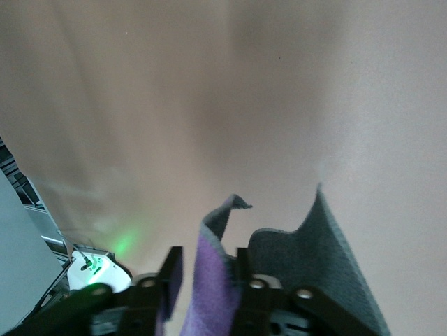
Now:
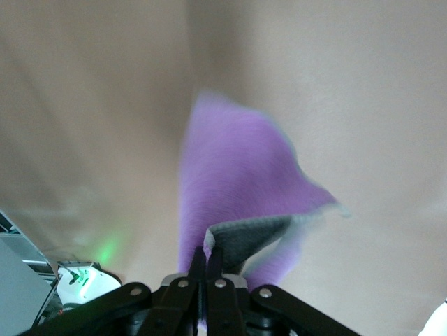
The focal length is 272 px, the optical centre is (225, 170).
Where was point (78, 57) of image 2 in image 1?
[140, 23]
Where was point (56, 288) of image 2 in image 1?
[67, 270]
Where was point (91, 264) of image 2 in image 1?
[106, 254]
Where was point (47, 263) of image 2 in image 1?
[64, 243]
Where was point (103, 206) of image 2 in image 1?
[131, 194]
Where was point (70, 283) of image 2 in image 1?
[82, 268]
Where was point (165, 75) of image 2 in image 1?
[231, 54]
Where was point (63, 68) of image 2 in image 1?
[121, 34]
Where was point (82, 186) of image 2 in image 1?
[114, 168]
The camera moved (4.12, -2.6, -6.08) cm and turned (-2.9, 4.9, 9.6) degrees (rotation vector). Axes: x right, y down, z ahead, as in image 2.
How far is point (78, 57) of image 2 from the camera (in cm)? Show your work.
Same point in image 1: (140, 23)
Lens distortion: small
With the camera's turn undone = (140, 23) rotated by (2.9, -4.9, -9.6) degrees = (84, 19)
Disparity in y = 19 - 57 = -38 px
Pixels from centre = 19 - 170 = -151 px
Depth = (focal length * move down - pixels from centre * move ahead) / disparity = (272 * (-2.6) - (-151) * (-6.08)) / (-38) = (-707.2 - 918.08) / (-38) = -1625.28 / (-38) = 42.8 cm
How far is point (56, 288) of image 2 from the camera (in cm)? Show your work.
Same point in image 1: (67, 270)
Lens distortion: small
With the camera's turn undone = (67, 270) rotated by (2.9, -4.9, -9.6) degrees = (57, 287)
Disparity in x = 57 - 56 = 1 px, too small to triangulate
Depth by eye ≈ 85.9 cm
